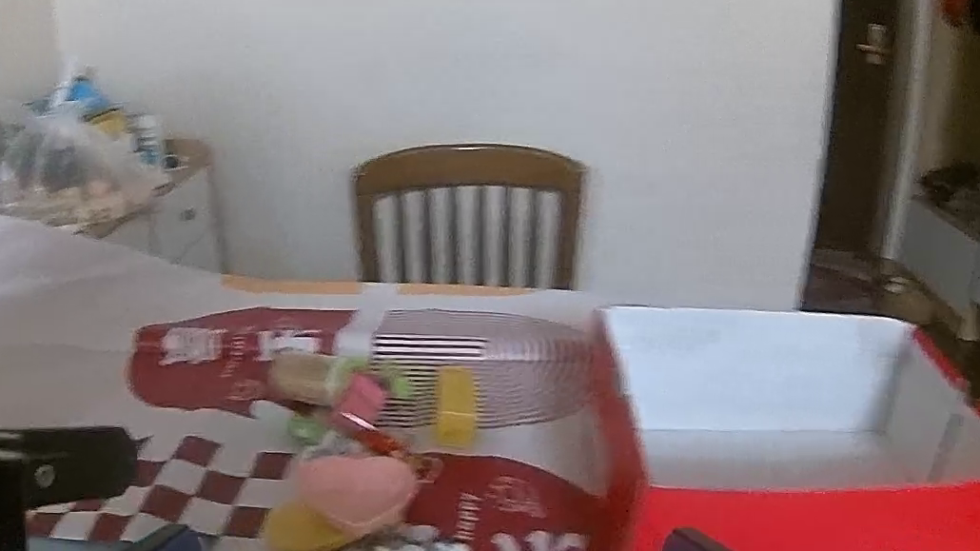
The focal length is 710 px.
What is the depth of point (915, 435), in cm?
47.6
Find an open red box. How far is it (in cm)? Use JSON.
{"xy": [831, 537], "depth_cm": 34.3}
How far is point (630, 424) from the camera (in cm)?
38.6
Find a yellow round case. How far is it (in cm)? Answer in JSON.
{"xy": [303, 532], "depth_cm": 44.8}
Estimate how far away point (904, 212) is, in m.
2.607
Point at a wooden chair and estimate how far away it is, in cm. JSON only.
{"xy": [469, 218], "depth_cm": 141.4}
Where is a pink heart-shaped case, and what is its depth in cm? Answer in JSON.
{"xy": [355, 489], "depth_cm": 45.0}
